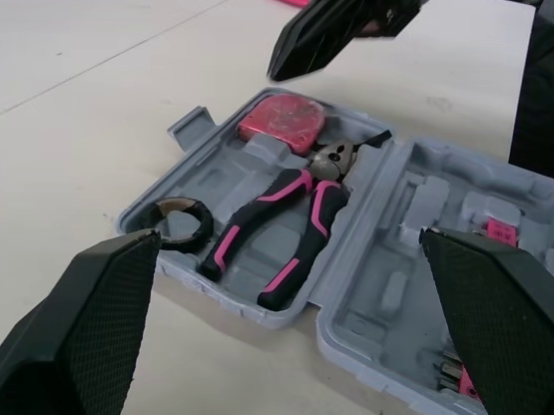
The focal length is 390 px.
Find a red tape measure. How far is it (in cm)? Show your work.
Location: (283, 119)
Opposite edges: (249, 112), (321, 131)
Size in the image = sqrt((321 - 249)**2 + (131 - 112)**2) = 74 px
Physical size ~ 5.9 cm
Distance = focal length * physical size / size in the image = 390 * 5.9 / 74 = 31.1 cm
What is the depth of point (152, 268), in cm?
9.5
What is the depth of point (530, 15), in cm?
57.3
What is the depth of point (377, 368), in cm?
17.1
